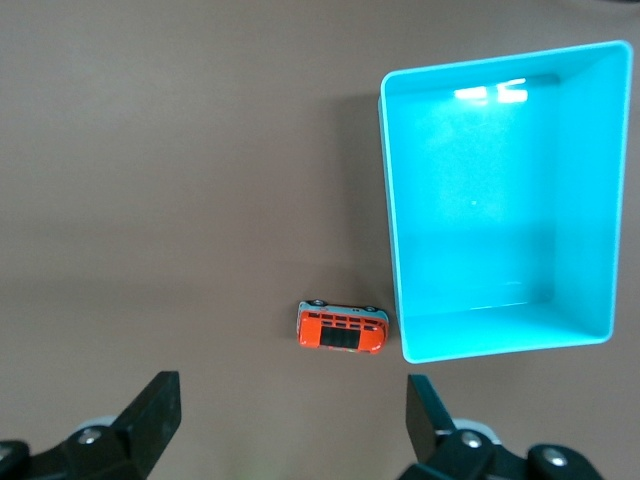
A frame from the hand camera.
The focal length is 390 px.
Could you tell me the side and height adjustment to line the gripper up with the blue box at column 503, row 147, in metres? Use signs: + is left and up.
-0.243, 0.140
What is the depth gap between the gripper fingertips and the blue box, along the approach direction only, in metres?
0.340
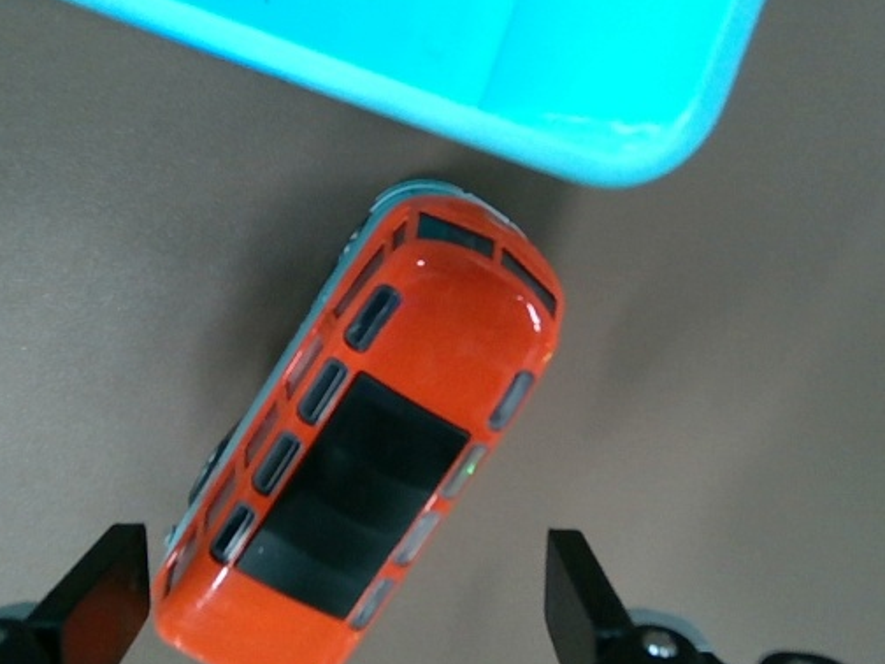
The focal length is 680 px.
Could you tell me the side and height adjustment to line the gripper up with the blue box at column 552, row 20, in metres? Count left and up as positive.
-0.045, 0.121
